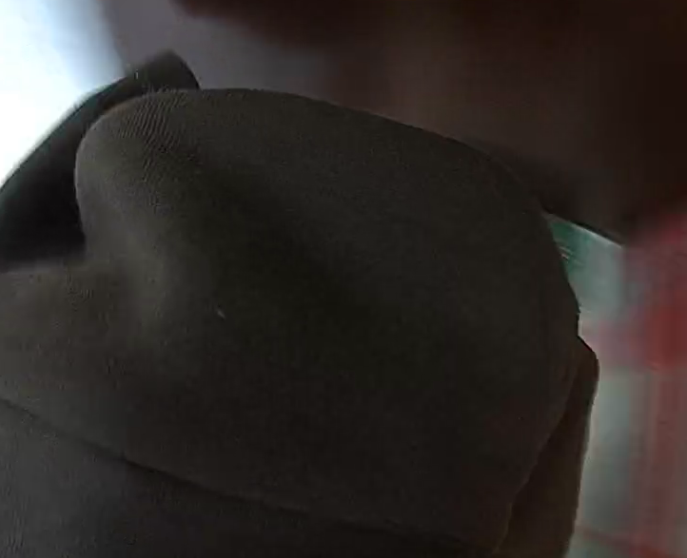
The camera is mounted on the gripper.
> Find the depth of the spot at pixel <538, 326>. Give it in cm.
~9.3 cm
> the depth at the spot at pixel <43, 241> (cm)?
~8.7 cm
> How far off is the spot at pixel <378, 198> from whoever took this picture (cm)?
~8.9 cm
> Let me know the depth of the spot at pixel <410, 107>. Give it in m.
~0.231 m
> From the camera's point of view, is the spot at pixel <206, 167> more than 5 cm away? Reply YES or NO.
YES
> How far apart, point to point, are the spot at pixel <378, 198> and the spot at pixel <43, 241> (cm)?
~5.4 cm
